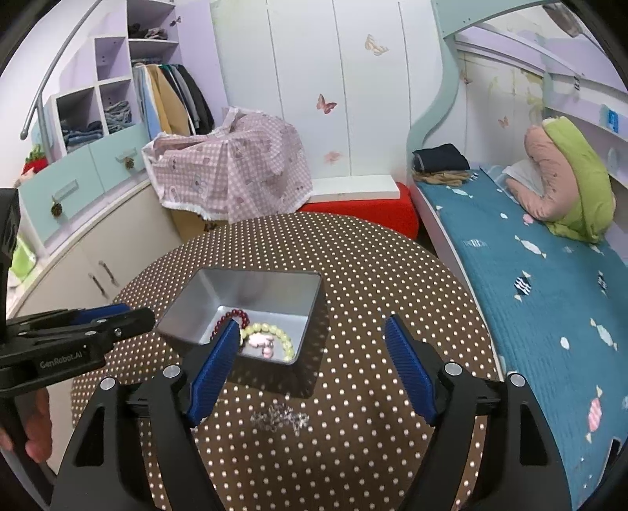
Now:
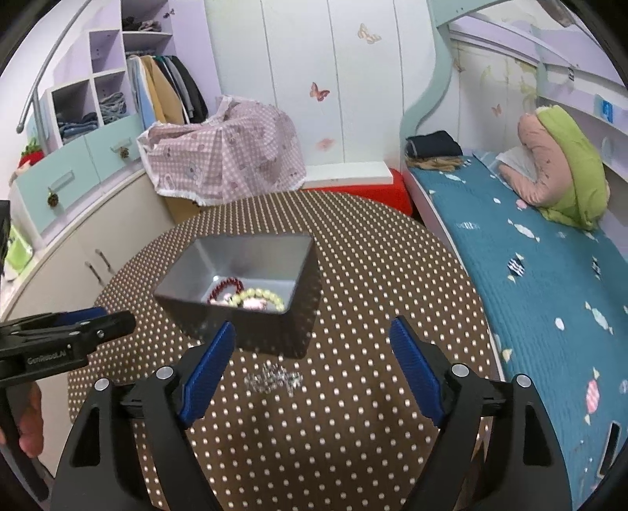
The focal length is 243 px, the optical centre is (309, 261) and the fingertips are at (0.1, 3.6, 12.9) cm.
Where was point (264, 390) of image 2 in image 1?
[270, 428]
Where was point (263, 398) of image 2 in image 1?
[269, 437]
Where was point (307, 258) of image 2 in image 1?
[316, 302]
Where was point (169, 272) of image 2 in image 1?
[171, 305]
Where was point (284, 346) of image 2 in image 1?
[291, 385]
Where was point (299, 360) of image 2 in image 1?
[306, 400]
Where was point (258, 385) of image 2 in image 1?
[264, 423]
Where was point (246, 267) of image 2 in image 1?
[252, 297]
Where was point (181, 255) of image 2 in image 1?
[184, 286]
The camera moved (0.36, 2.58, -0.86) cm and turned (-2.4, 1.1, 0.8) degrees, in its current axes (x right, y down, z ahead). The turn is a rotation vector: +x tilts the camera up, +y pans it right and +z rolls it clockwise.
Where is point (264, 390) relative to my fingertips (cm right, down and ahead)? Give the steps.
In image 1: (270, 428)
Lens distortion: too large to triangulate
Estimated depth ≈ 18.4 cm
Right of the camera ≈ -3.9 cm
Down from the camera ≈ 10.9 cm
Offset = (right, down, depth) − fingertips = (-3.9, 10.9, 18.4) − (0.1, 3.6, 12.9) = (-4.0, 7.3, 5.5) cm
Between the fingers? no
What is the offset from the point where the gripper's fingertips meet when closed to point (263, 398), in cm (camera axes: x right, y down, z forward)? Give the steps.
In image 1: (269, 437)
Lens distortion: too large to triangulate
Estimated depth ≈ 17.8 cm
Right of the camera ≈ -3.9 cm
Down from the camera ≈ 11.5 cm
Offset = (right, down, depth) − fingertips = (-3.9, 11.5, 17.8) − (0.1, 3.6, 12.9) = (-4.0, 7.9, 4.9) cm
Between the fingers? no
